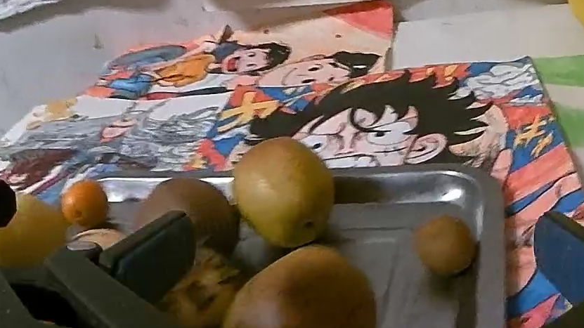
**Between the small round fruit near (442, 241) and the large fruit near (282, 187), which one has the shorter length in reality? Return JSON.**
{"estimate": "small round fruit"}

**Which direction, right or left, would a robot push the large fruit near (282, 187) to get it to the small round fruit near (442, 241)? Return JSON.**
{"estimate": "right"}

**Imagine sliding the metal tray near (426, 317) to where the small round fruit near (442, 241) is: how far left/right, up/down and forward/back does it go, by the camera's axes? Give it in inches. Use signs: + is left and down and forward. Return JSON.**
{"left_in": -0.3, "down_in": -1.2, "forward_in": 0.7}

**Looking at the frame, which way is the small round fruit near (442, 241) from the large fruit near (282, 187), up or down? Return JSON.**
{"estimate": "down"}

